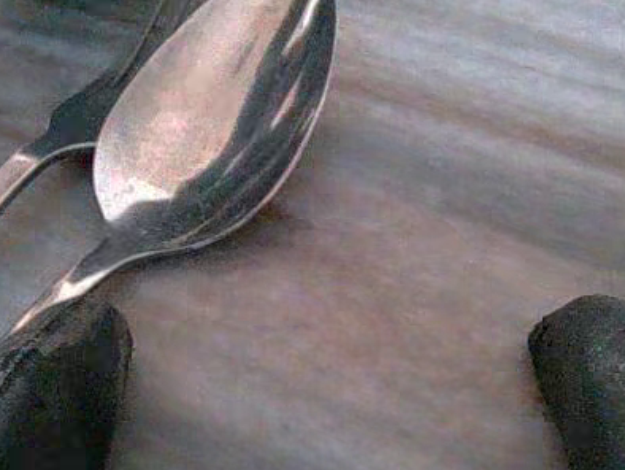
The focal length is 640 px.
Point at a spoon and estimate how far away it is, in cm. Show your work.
Pixel: (210, 129)
Edge pixels: (112, 109), (253, 215)
Size in pixels = sqrt((253 - 112)**2 + (215 - 109)**2) = 176 px
Real size ~ 3.3 cm
Distance = focal length * real size / size in pixels = 640 * 3.3 / 176 = 12.0 cm
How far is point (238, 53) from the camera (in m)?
0.11
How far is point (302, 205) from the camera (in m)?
0.12
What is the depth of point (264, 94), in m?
0.11
